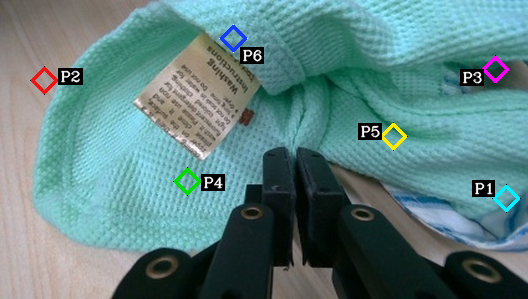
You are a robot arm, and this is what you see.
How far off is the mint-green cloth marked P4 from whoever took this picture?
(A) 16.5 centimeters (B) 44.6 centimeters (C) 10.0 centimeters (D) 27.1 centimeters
C
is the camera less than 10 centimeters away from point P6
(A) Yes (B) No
A
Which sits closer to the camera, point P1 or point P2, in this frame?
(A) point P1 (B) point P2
A
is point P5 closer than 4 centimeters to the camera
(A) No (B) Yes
A
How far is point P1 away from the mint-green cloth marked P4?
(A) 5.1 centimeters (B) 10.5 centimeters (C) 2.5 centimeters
B
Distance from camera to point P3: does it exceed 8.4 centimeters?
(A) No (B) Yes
B
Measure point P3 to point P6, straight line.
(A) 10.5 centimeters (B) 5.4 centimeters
A
